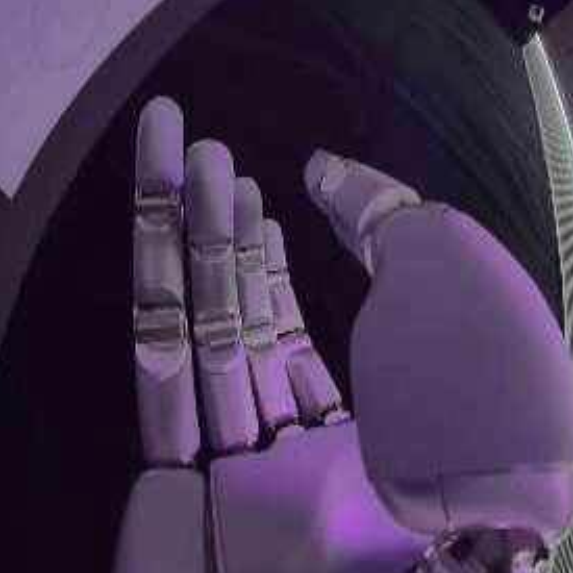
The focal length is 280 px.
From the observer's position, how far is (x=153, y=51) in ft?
0.762

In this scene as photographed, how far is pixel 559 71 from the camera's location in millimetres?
1369

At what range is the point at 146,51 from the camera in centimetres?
22.3

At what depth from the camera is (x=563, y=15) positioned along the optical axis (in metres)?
1.276

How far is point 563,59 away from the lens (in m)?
1.320

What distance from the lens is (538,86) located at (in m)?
1.599

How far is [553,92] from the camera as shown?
1.438 meters
